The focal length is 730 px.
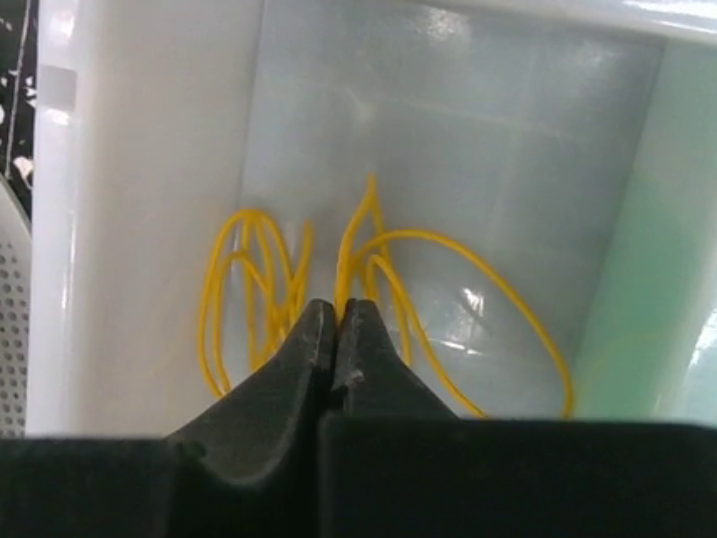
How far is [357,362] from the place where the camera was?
106 millimetres

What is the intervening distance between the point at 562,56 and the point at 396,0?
4.3 cm

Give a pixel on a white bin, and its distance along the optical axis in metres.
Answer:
[61, 156], 0.122 metres

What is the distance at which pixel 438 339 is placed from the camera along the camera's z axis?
0.203 m

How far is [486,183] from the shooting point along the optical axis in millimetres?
186

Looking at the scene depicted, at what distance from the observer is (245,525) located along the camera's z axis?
0.160ft

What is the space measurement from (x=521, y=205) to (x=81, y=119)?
11.0 cm

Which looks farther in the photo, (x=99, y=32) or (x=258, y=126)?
(x=258, y=126)

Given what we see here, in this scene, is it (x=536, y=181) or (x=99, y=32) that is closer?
(x=99, y=32)

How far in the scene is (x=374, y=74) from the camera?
0.183 metres

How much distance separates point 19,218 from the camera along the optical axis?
8.59 inches

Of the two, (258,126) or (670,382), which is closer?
(670,382)

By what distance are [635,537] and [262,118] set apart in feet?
0.566

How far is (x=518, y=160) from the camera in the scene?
18.2cm

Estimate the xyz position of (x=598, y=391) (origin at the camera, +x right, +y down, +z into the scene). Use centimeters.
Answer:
(5.4, 2.7, 16.4)

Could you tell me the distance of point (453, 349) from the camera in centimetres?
20.3

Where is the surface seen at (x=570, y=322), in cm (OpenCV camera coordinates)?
(5.7, 1.4, 19.3)

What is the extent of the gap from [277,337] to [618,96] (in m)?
0.113
